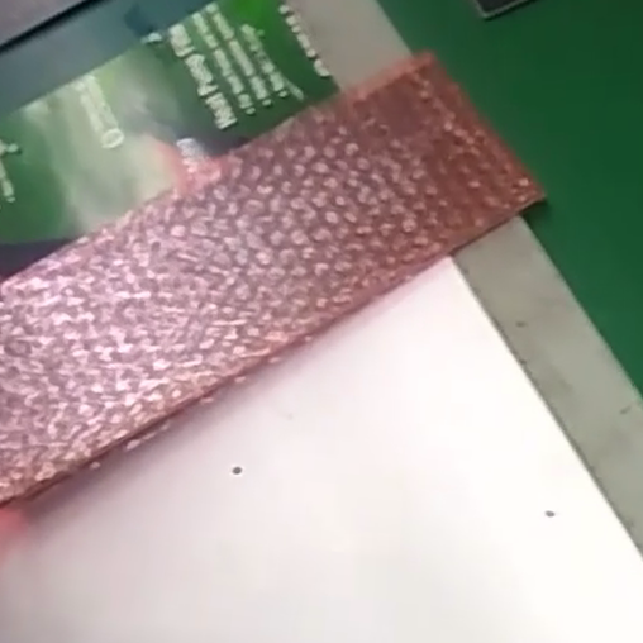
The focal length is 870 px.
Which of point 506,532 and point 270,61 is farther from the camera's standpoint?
point 270,61

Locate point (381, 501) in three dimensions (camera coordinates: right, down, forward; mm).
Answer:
(27, 79, 375)

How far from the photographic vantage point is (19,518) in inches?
15.36

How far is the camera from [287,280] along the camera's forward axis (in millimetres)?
409

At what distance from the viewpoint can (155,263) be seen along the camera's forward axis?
42.0 cm

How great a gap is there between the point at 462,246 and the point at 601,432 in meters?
0.107

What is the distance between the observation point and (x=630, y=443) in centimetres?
35.8

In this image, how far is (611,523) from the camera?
0.342 metres

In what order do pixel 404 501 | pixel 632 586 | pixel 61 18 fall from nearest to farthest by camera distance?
pixel 632 586 < pixel 404 501 < pixel 61 18

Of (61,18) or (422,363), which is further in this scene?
(61,18)

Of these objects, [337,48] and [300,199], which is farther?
[337,48]

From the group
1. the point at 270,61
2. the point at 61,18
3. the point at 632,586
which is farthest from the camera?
the point at 61,18

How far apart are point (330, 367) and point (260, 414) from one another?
3.8 centimetres

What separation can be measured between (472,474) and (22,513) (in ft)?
0.662

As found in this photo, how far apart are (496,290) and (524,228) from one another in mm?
36

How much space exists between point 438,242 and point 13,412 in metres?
0.205

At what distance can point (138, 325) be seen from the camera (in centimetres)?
41.0

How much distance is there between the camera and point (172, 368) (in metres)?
0.398

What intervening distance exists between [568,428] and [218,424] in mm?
156

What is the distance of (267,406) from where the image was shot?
15.56 inches

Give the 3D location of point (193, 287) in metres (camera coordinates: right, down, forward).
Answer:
(-0.058, -0.014, 0.413)

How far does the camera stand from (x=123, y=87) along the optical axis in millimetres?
498

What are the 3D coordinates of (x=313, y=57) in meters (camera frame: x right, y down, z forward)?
(-0.002, -0.132, 0.479)
